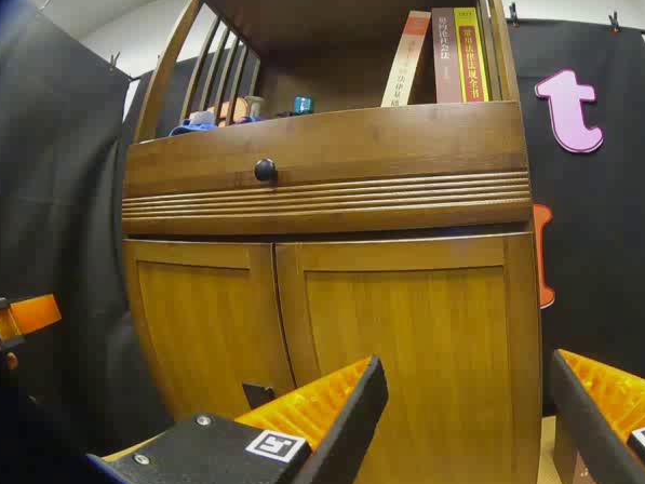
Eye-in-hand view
**How far is the spot at (349, 137) from me, looking through this camera? Round it.**
around 0.38m

**Find the distance between the spot at (600, 216) and the camera. Round it.**
around 0.72m

**Checking: how far is the spot at (280, 178) from my camera right now? Round it.**
around 0.41m

**Which object has the greater depth, the spot at (249, 358) or the spot at (521, 92)?**
the spot at (521, 92)

**Length of the straight line joining the spot at (521, 92) and the spot at (349, 137)? Round it.**
around 0.78m

**depth from camera for the spot at (254, 36)
Round it.**
around 0.79m

**I want to know how far the spot at (337, 215) is from the camera. Round it.**
around 0.38m

